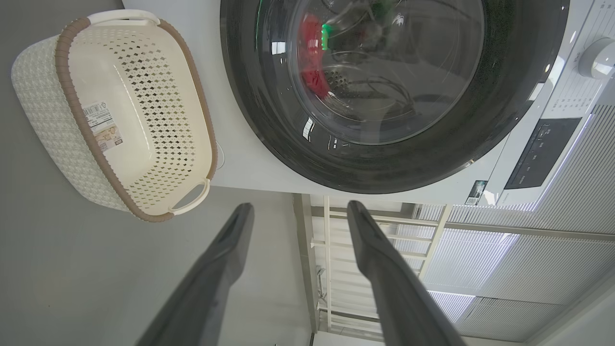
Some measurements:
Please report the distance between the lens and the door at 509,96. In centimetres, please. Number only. 32.1
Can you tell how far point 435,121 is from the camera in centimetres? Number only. 38.2
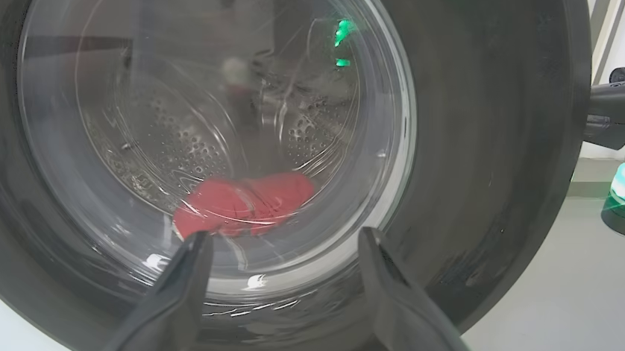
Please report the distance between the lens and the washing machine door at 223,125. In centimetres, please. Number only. 35.9
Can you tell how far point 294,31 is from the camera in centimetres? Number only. 30.9
